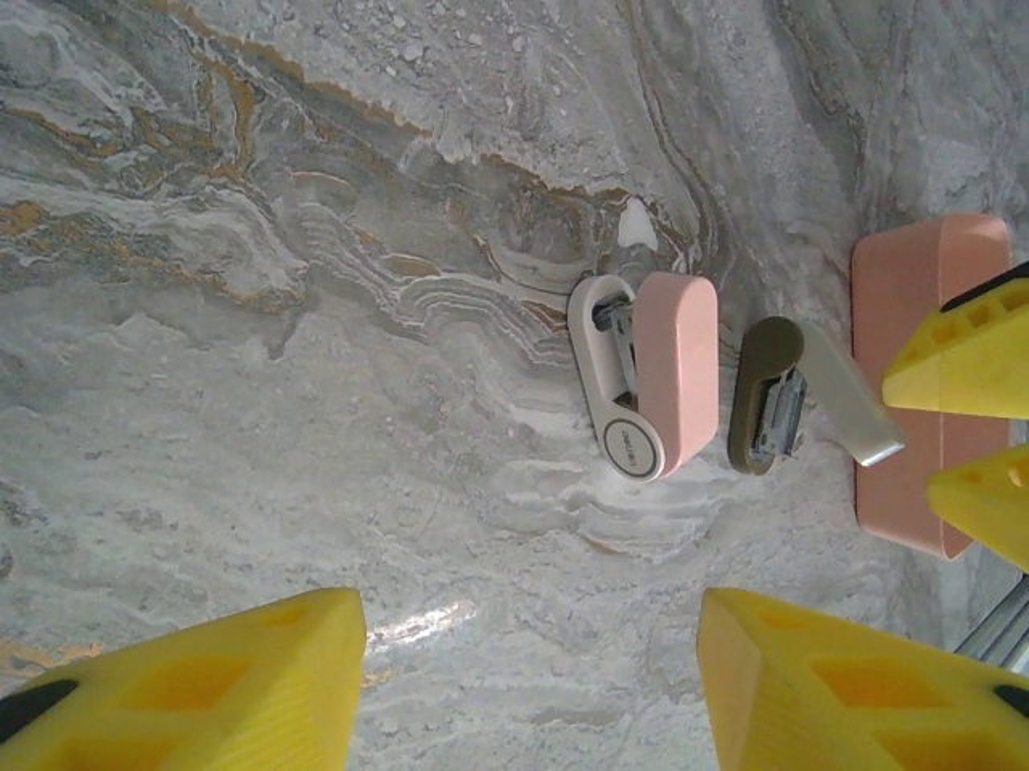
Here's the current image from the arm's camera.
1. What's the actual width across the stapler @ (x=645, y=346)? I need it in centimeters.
4.2 cm.
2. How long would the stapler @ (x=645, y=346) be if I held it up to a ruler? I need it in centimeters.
6.3 cm.
